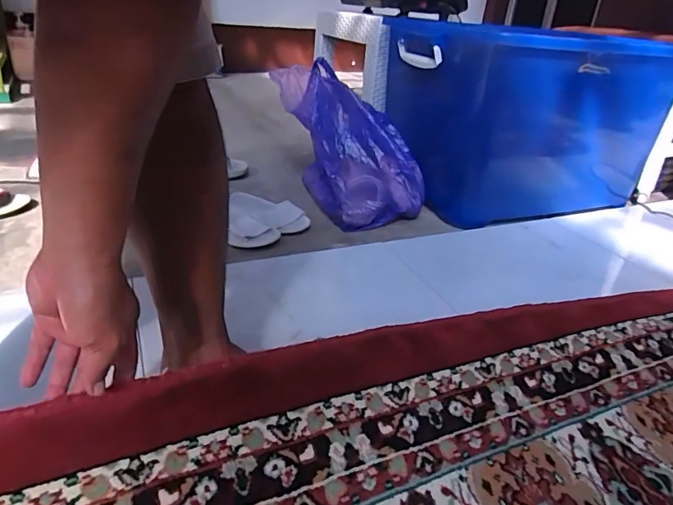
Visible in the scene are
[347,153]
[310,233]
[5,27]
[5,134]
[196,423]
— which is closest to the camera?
[196,423]

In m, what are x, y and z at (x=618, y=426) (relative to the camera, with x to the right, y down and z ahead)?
(0.345, 0.210, 0.610)

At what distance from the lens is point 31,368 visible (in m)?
0.408

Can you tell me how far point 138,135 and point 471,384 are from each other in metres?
0.470

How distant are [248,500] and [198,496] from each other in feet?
0.145

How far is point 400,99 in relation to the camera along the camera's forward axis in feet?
4.177

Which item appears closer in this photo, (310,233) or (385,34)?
(310,233)

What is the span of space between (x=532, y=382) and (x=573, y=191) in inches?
34.99

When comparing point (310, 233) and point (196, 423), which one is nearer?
point (196, 423)

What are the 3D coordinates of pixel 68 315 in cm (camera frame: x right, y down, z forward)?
(-20.3, 4.6, 36.1)

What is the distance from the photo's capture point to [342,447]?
0.498m

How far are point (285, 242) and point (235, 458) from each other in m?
0.584

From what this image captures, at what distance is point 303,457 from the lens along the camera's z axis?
0.481 m

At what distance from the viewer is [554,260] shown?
1147 mm

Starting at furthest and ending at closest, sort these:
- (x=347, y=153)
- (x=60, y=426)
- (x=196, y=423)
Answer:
(x=347, y=153), (x=196, y=423), (x=60, y=426)

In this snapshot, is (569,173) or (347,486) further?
(569,173)

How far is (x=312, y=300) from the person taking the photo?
915mm

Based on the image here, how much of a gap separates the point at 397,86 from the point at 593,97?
1.643 ft

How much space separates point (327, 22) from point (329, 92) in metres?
0.596

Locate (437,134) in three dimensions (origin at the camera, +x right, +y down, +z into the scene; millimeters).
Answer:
(259, -306, 1191)

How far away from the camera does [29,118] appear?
1.585 m

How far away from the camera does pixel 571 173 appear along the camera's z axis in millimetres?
1344

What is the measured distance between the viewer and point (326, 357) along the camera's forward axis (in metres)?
0.537
